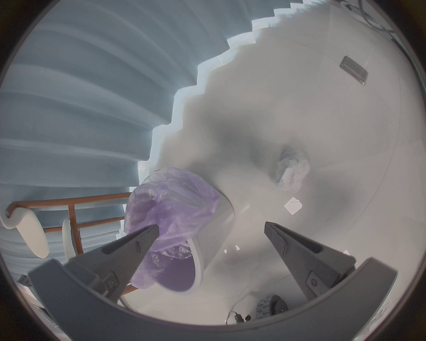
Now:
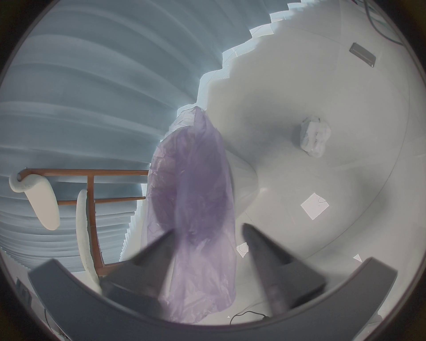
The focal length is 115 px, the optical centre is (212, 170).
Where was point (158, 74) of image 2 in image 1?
[126, 98]
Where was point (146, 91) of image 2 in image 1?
[116, 115]
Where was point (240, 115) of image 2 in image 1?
[215, 141]
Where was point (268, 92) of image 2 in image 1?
[245, 117]
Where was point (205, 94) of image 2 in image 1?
[180, 113]
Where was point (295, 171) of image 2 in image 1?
[271, 205]
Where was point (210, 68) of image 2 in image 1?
[184, 84]
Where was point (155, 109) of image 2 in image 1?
[127, 133]
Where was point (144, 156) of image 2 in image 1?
[121, 180]
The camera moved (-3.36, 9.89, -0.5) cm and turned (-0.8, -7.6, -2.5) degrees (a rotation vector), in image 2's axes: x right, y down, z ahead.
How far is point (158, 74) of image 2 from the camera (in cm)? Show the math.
Same point in image 1: (126, 98)
Lens distortion: too large to triangulate
Depth by eye ≈ 30.9 cm
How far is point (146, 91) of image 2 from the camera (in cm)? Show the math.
Same point in image 1: (116, 115)
Lens distortion: too large to triangulate
Depth by eye ≈ 38.2 cm
